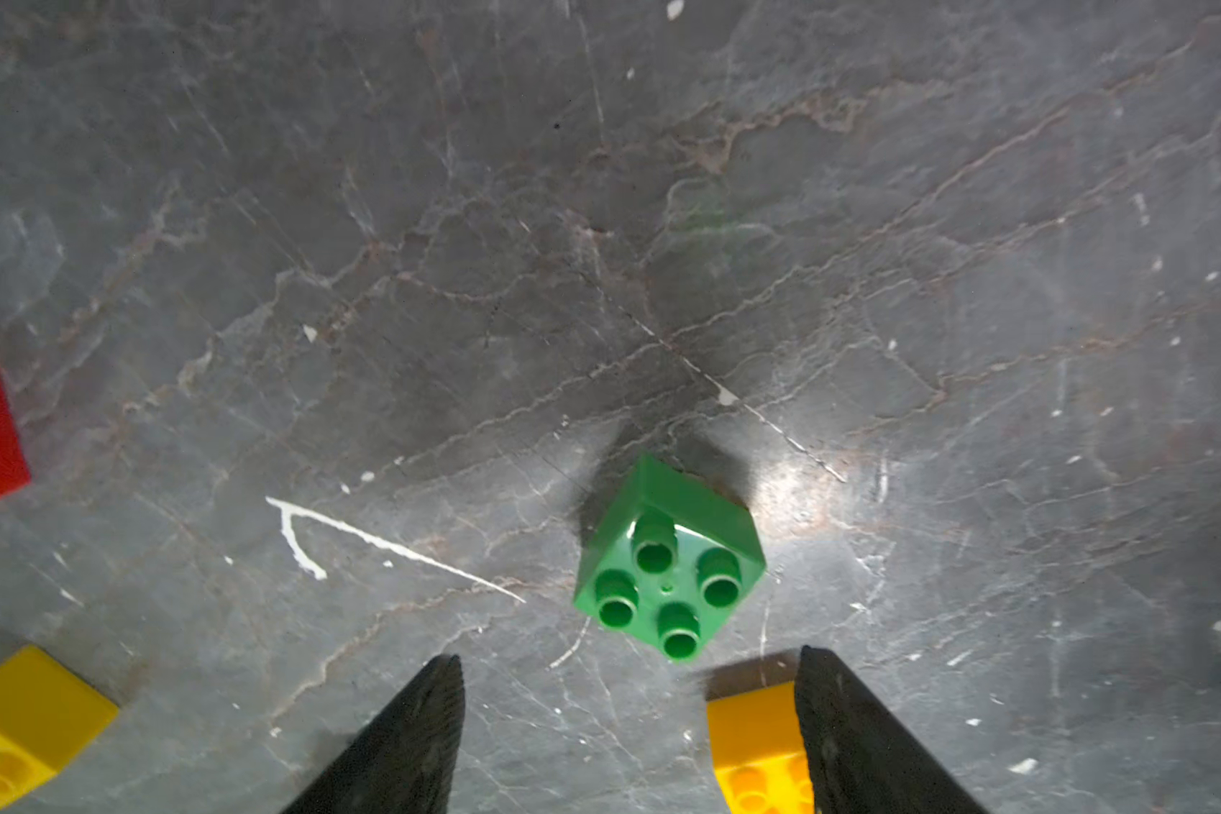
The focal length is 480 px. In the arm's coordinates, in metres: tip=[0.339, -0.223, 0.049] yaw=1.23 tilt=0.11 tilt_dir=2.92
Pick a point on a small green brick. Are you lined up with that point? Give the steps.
Small green brick: at (672, 559)
Going straight down, the gripper lands at: (632, 636)
Error right in the picture ≈ 0.008 m
Error up in the picture ≈ 0.021 m
Picture right, in the arm's axes = (cos(yaw), sin(yaw)) = (cos(1.23), sin(1.23)) = (0.334, 0.942)
Picture up, in the arm's axes = (-sin(yaw), cos(yaw)) = (-0.942, 0.334)
Move = error right × picture right + error up × picture up = 0.008 × (0.334, 0.942) + 0.021 × (-0.942, 0.334) = (-0.017, 0.015) m
New position = tip + move = (0.339, -0.223) + (-0.017, 0.015) = (0.322, -0.208) m
Distance to move = √((-0.017)² + 0.015²) = 0.023 m
Lined up (within 0.02 m)? 0.023 ≥ 0.02, so no
